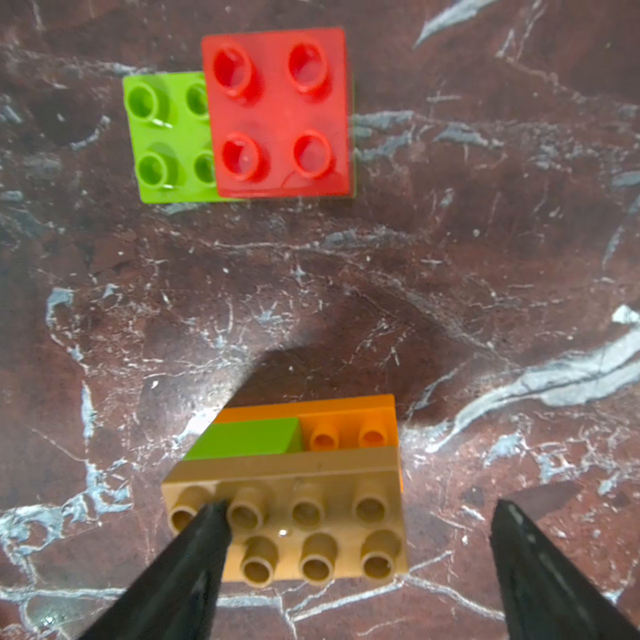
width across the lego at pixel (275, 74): 3.2 cm
